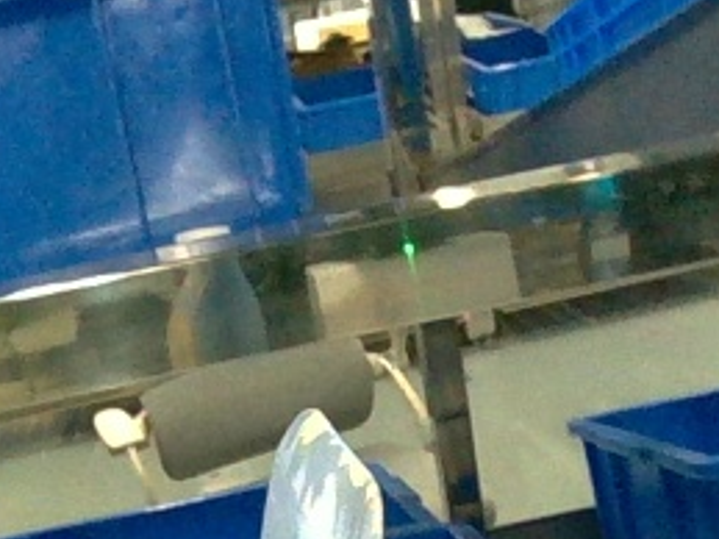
**I'd like the distance from the camera to the spot at 40,4.
A) 40.9 centimetres B) 16.7 centimetres C) 26.1 centimetres D) 63.9 centimetres**
D

**Please report the distance between the lens and the spot at 406,507.
A) 95.1 centimetres B) 200.6 centimetres C) 45.1 centimetres D) 422.9 centimetres**
A

**Please give distance of the spot at 415,98 from the spot at 276,179.
A) 21.0 centimetres B) 10.0 centimetres C) 44.1 centimetres**
C

**From the camera's point of view, is the spot at 106,48 or the spot at 415,98 farther away?
A) the spot at 415,98 B) the spot at 106,48**
A

**If you measured straight from the spot at 40,4 to the spot at 406,507 with a ruler, what would you get?
A) 52.0 centimetres B) 10.8 centimetres C) 23.8 centimetres D) 113.8 centimetres**
A

